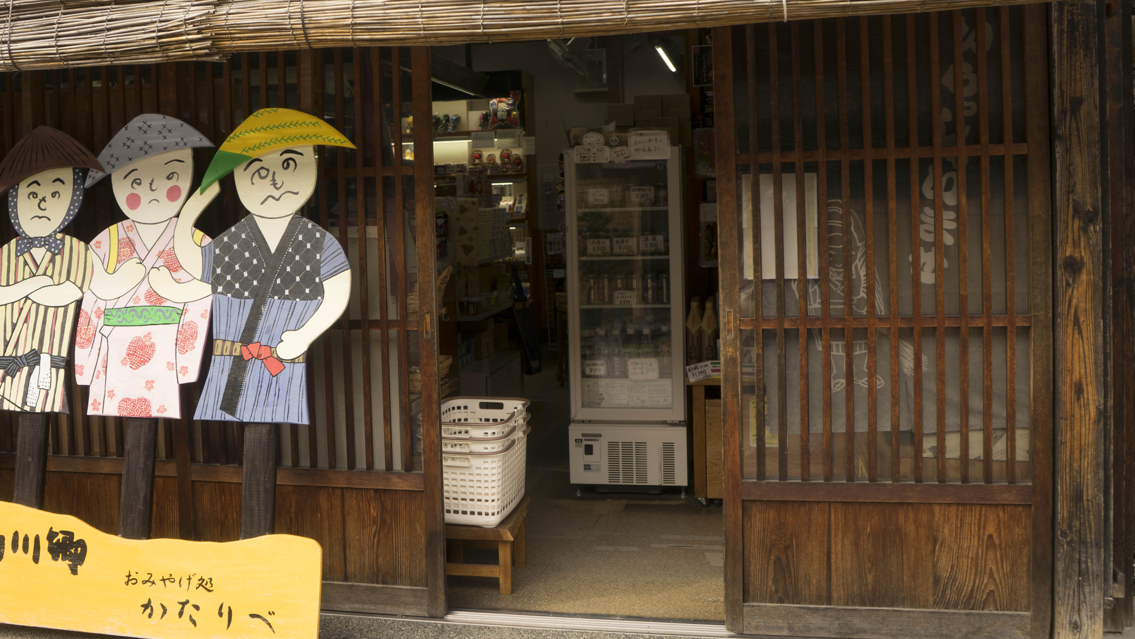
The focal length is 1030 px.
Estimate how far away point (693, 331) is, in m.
4.408
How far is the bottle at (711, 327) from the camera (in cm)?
442.9
